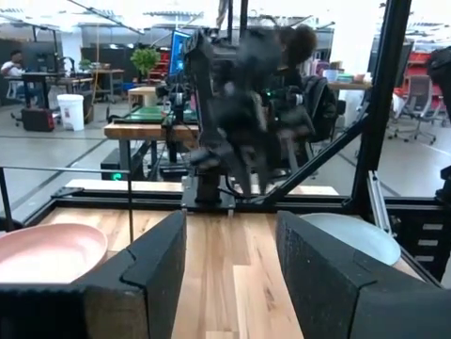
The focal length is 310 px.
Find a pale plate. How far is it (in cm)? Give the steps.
Position in the image: (350, 230)
Edge pixels: (319, 213), (400, 255)
Apparent size = sqrt((400 - 319)**2 + (255 - 213)**2) = 91 px
Physical size ~ 16.9 cm
Depth = focal length * physical size / apparent size = 310 * 16.9 / 91 = 57.6 cm
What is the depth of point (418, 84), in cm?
464.4
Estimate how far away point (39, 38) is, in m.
4.821
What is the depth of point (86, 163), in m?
3.262
